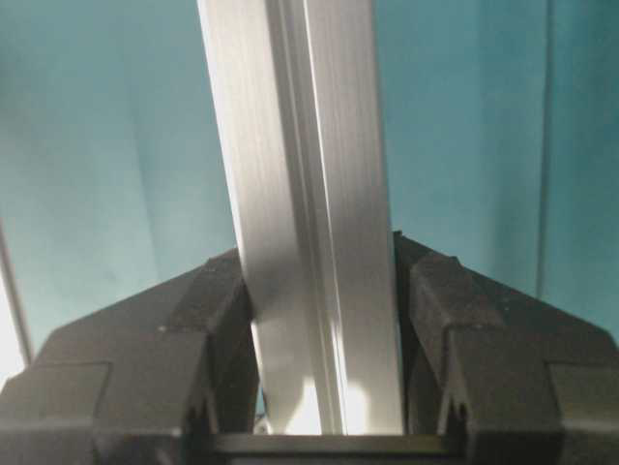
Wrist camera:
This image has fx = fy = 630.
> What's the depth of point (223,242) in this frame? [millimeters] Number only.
532
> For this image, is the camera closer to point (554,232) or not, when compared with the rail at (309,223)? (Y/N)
N.
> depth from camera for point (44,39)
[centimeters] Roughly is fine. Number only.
48
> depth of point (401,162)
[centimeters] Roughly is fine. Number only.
51
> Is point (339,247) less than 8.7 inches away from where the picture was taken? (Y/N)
Y.
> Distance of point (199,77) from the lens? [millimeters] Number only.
493
